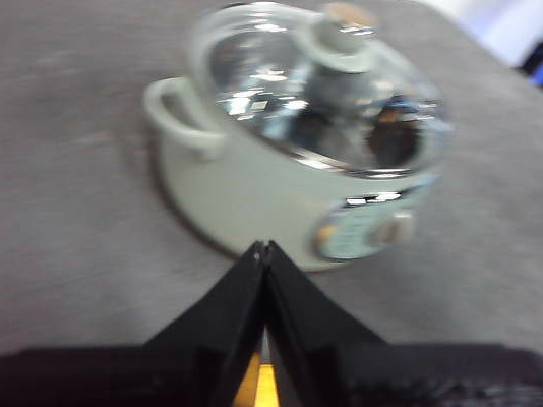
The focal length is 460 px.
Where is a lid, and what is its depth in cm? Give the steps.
Position in the image: (309, 80)
Opposite edges: (209, 15), (441, 150)
Size in pixels = sqrt((441 - 209)^2 + (150 - 15)^2) = 268 px
Real size: about 23.3 cm
Depth = focal length * real size / size in pixels = 460 * 23.3 / 268 = 40.0 cm
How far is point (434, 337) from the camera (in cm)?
40.6
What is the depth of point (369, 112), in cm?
44.6
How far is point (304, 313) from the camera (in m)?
0.088
